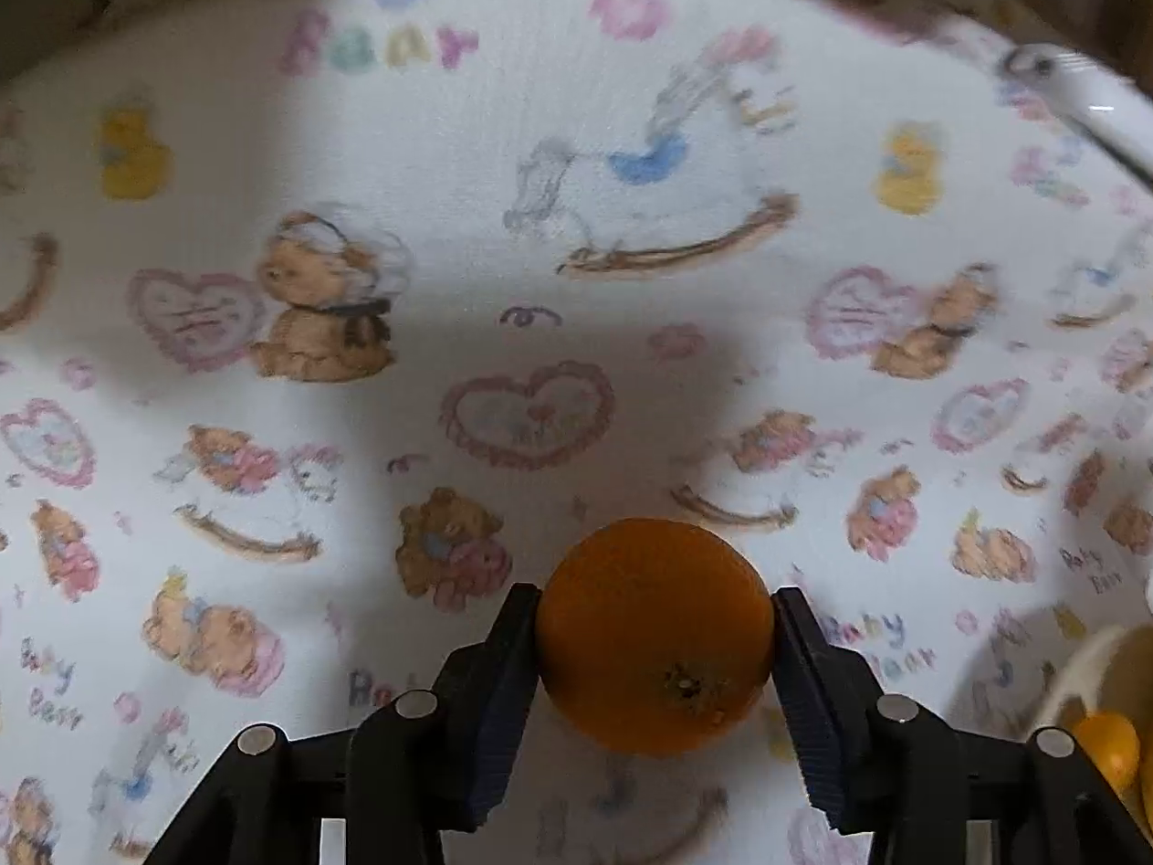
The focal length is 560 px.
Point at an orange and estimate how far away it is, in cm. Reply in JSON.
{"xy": [655, 625], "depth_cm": 9.8}
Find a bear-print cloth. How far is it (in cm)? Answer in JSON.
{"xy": [296, 484], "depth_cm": 11.2}
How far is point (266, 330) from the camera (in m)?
0.081
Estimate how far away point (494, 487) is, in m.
0.129
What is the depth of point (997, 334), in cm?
12.5
